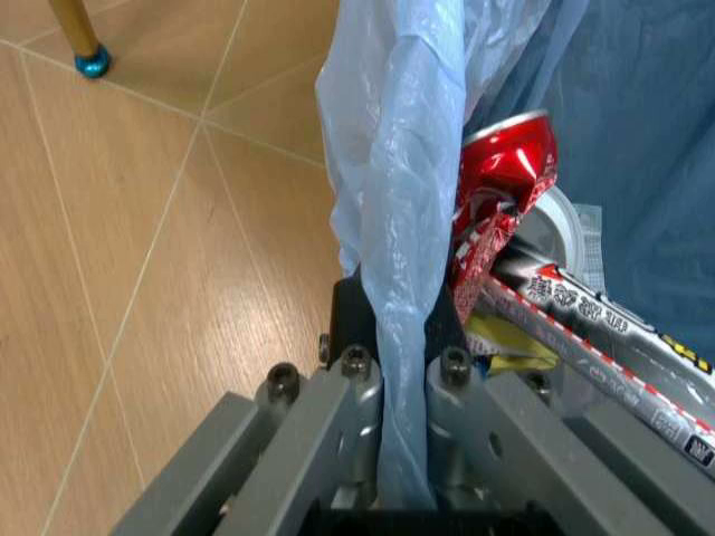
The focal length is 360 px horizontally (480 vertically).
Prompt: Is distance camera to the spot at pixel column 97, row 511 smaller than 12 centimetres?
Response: no

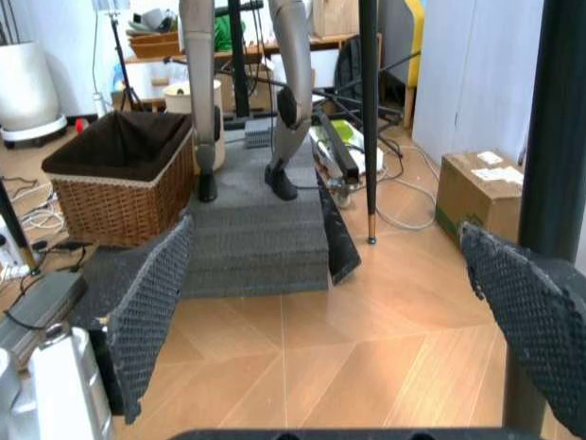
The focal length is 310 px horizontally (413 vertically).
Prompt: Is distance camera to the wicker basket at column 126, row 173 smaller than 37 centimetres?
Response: no

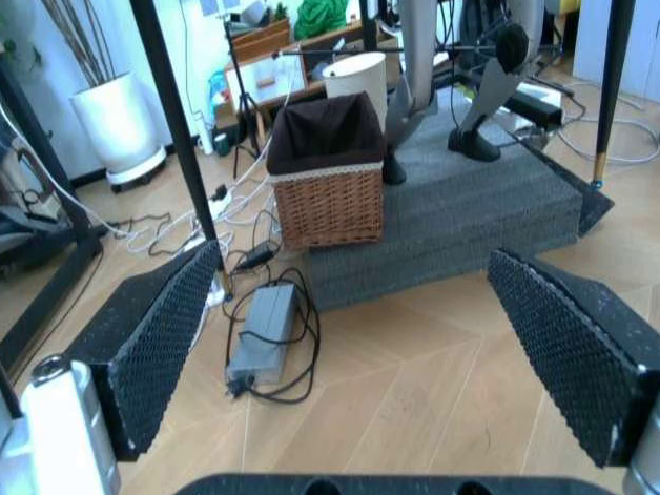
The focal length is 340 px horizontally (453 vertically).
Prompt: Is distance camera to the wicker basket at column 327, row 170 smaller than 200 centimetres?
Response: yes

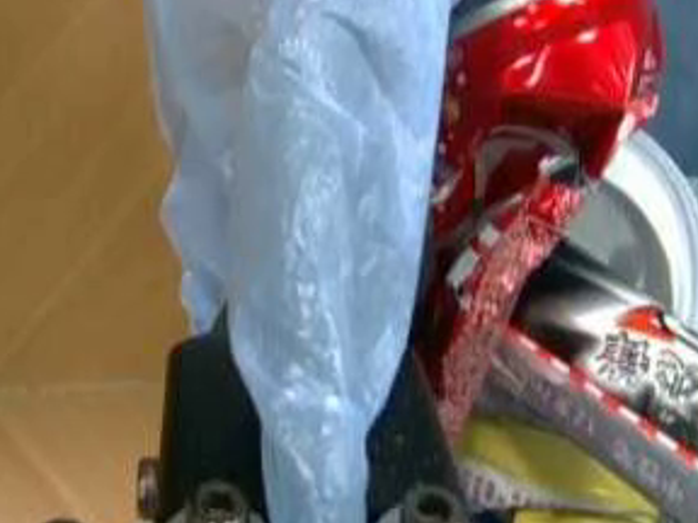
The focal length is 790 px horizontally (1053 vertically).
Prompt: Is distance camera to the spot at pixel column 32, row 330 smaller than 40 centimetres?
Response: no

